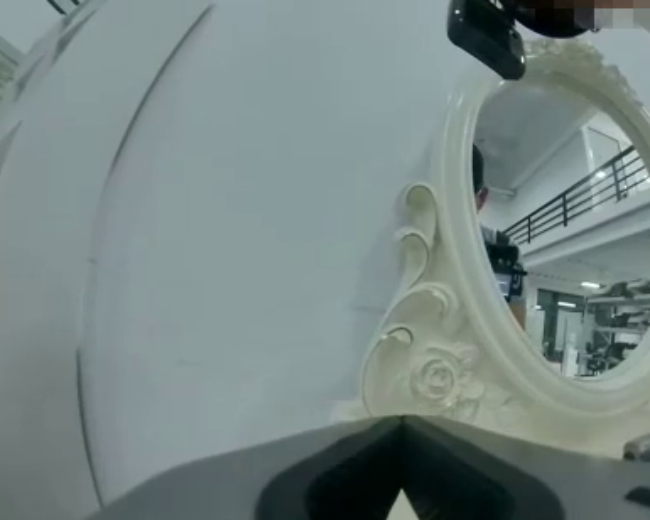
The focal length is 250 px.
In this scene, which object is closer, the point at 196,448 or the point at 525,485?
the point at 525,485

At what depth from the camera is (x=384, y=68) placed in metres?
0.410

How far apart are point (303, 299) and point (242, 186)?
0.220m

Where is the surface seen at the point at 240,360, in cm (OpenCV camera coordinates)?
(-13.4, 14.8, 37.7)

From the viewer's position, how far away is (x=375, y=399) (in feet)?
0.846

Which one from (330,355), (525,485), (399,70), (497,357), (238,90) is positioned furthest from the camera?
(238,90)

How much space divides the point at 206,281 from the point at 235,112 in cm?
32.4

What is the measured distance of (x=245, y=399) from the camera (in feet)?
1.190

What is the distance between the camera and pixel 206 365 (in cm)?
39.1

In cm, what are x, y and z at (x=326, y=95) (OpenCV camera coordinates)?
(-1.0, -29.3, 42.9)

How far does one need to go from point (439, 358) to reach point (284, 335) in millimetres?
220

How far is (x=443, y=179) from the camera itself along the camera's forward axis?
0.931ft

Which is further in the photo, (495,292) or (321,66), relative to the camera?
(321,66)

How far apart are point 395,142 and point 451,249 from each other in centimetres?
20.7

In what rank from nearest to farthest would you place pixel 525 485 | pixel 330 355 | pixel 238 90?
pixel 525 485, pixel 330 355, pixel 238 90

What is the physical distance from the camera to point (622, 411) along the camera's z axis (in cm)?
15.2

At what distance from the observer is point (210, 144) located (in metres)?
0.482

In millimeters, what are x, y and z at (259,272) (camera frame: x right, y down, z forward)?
(-100, 18, 395)

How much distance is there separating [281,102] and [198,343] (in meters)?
0.440

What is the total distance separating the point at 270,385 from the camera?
356mm

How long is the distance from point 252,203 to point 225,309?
6.77 inches

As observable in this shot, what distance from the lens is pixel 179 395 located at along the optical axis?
397 millimetres

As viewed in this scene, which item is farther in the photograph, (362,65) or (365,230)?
(362,65)
